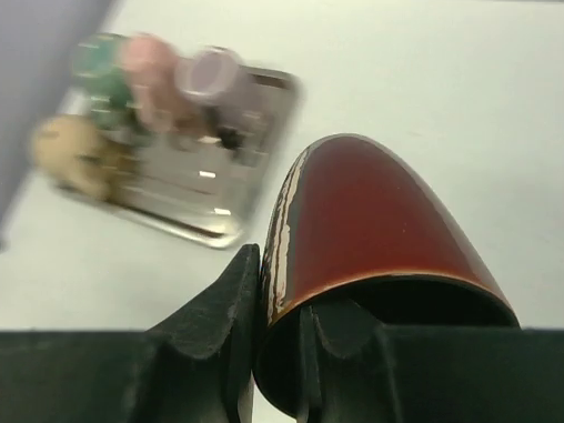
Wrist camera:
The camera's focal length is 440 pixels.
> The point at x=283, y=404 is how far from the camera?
about 11.9 cm
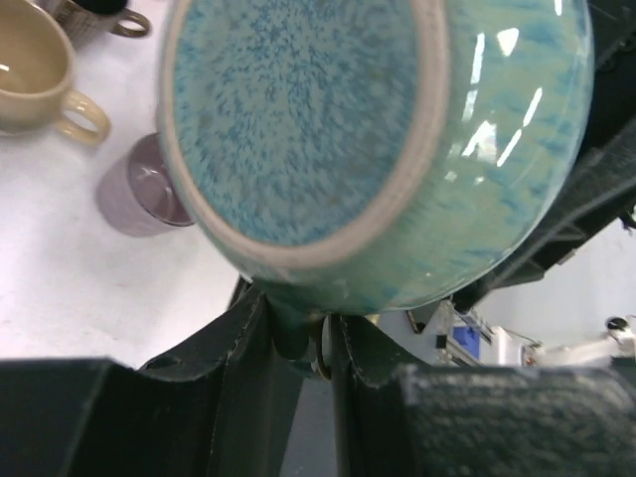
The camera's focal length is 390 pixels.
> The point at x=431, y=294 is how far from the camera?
about 9.7 cm
